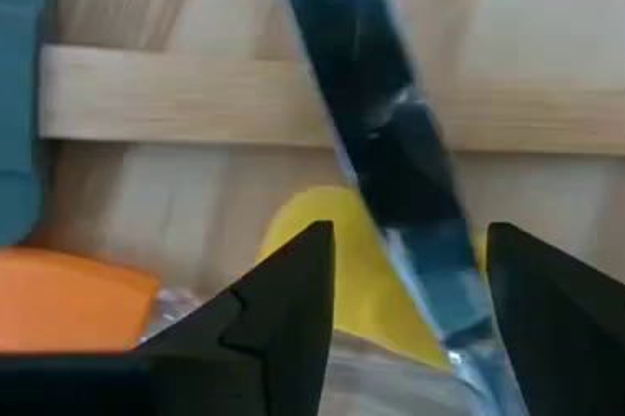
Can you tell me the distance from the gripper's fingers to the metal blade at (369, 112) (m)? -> 0.03
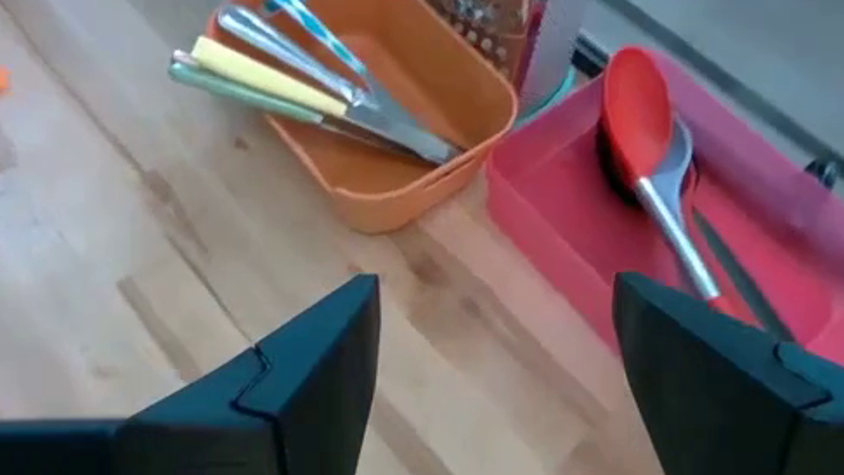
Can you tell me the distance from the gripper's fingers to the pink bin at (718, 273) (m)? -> 0.30
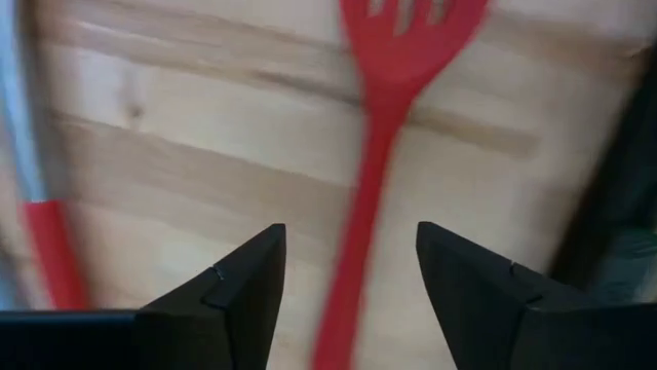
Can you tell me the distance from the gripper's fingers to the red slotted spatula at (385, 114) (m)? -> 0.06
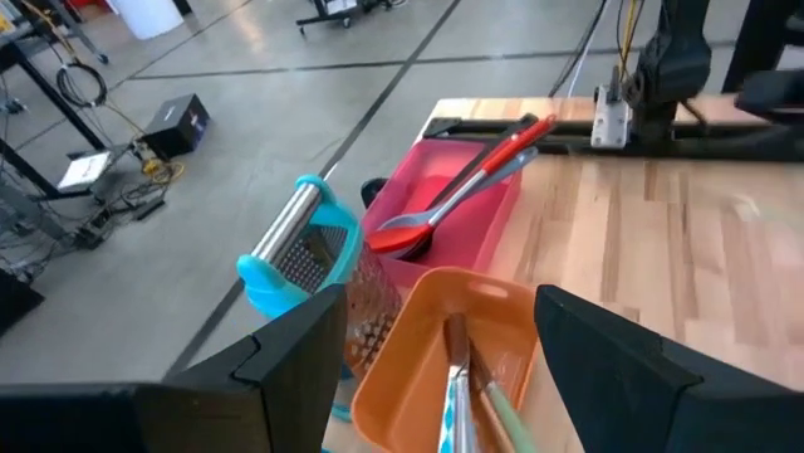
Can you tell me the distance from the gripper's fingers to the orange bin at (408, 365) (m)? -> 0.37
